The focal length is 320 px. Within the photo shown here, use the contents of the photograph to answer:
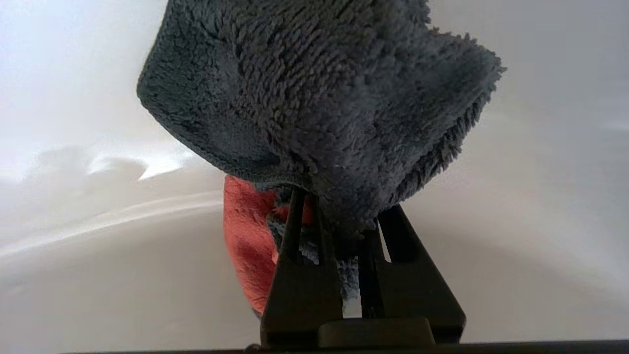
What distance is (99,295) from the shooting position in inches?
7.01

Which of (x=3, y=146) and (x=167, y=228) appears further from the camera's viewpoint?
(x=167, y=228)

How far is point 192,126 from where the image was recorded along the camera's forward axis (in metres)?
0.110

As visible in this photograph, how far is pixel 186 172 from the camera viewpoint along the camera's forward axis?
0.171 meters

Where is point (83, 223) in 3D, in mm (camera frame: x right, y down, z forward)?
(-127, 25, 171)

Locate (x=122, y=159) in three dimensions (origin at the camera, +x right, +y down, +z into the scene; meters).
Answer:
(-0.098, -0.010, 0.158)

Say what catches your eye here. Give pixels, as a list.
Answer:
- towel [315, 98]

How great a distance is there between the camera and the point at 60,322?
173 mm

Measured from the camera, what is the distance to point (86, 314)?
0.175 metres

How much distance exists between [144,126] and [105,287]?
0.099m

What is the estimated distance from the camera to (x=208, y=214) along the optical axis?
7.44 inches

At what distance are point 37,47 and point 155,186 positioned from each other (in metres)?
0.077

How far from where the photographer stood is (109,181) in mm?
162

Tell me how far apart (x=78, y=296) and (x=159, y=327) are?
0.049m

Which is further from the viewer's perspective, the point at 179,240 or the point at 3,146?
the point at 179,240

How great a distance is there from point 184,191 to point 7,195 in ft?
0.262

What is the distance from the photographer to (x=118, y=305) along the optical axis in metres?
0.178
